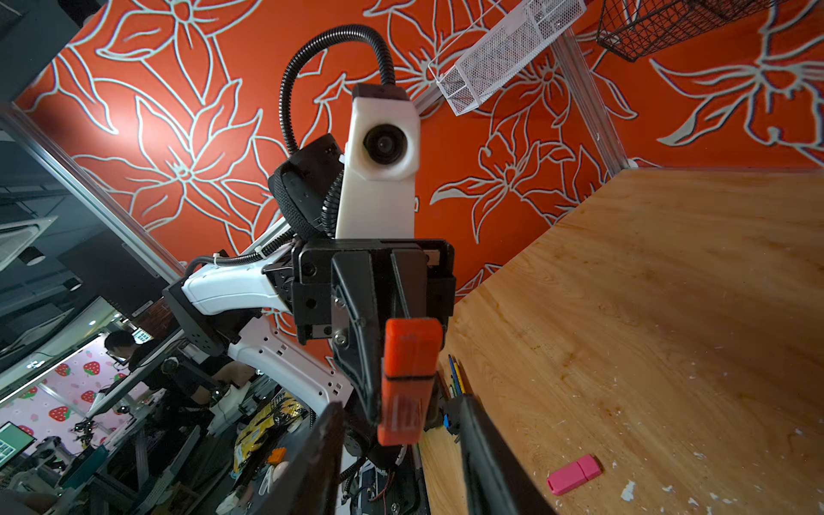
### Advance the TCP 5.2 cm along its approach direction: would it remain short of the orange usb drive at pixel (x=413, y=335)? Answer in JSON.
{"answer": false}

